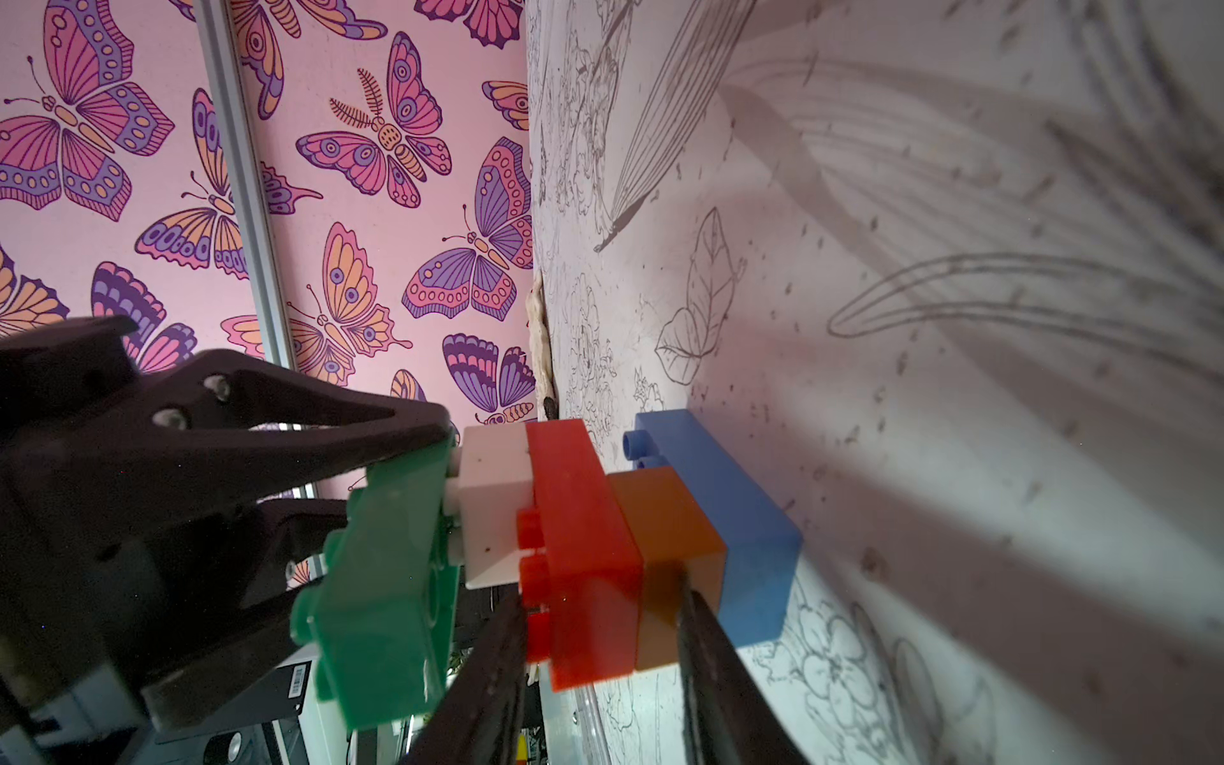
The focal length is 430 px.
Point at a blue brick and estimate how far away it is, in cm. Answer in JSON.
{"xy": [669, 439], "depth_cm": 13.5}
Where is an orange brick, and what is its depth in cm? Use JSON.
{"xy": [677, 540], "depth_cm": 9.6}
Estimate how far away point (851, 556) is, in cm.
8.5
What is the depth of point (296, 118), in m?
0.591
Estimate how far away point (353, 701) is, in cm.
8.4
